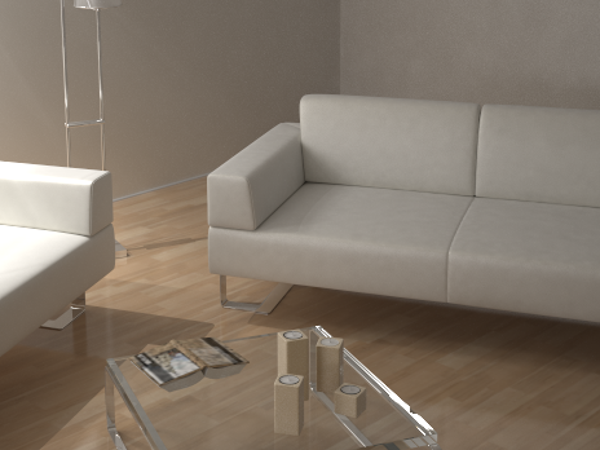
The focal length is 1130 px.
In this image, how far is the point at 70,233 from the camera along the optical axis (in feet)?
13.5

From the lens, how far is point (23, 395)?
3747mm

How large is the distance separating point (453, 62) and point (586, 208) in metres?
2.13

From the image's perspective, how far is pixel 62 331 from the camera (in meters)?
4.23

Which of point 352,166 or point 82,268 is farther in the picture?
point 352,166

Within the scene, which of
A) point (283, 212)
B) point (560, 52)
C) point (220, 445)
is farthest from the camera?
point (560, 52)

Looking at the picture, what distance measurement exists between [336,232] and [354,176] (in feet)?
1.82

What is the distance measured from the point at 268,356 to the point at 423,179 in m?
1.36

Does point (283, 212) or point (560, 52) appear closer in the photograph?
point (283, 212)

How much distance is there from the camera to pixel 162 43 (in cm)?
576

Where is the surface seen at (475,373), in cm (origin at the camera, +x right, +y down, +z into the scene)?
(58, 49, 397)

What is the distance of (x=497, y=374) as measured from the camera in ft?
13.0

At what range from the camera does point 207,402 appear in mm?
3183

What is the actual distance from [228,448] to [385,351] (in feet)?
4.14

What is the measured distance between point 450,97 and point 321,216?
7.78 ft

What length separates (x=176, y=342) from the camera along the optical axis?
3.42 m

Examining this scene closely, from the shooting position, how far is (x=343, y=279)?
13.5 ft

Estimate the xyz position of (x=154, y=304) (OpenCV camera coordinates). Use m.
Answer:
(-0.57, 0.31, 4.48)

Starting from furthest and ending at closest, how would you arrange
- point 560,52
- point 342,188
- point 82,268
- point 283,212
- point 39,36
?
point 560,52, point 39,36, point 342,188, point 283,212, point 82,268

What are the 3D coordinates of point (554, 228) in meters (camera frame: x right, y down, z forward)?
(0.89, 0.00, 4.15)

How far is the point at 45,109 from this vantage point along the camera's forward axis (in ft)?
17.4

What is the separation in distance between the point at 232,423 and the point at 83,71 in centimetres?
280

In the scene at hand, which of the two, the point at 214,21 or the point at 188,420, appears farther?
the point at 214,21
